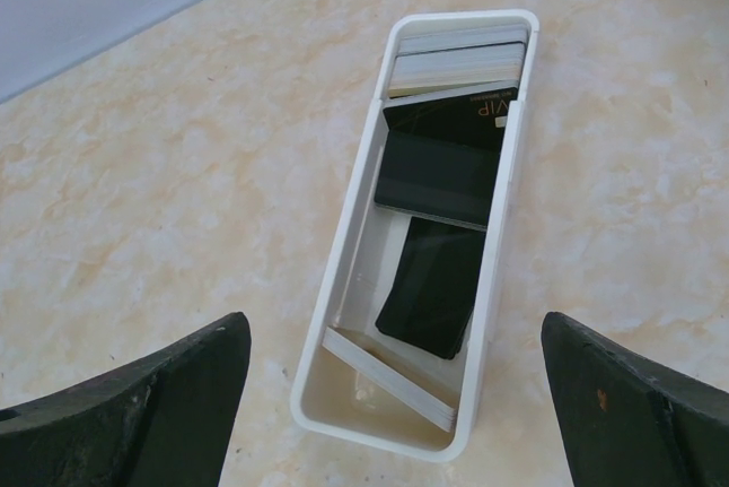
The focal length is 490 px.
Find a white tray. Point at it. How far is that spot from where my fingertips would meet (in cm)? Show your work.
Where the fingertips would meet: pixel (395, 322), depth ≈ 14.9 cm
White tray: pixel (343, 407), depth ≈ 28.1 cm
Forward = object depth - fingertip depth = 28.1 - 14.9 = 13.2 cm
Right of the fingertips ≈ -3.4 cm
Down from the fingertips ≈ 6.7 cm
Total distance = √(forward² + right² + down²) = √(13.2² + (-3.4)² + 6.7²) = 15.2 cm
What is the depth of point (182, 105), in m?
0.46
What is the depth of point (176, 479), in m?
0.10
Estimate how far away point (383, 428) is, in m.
0.25
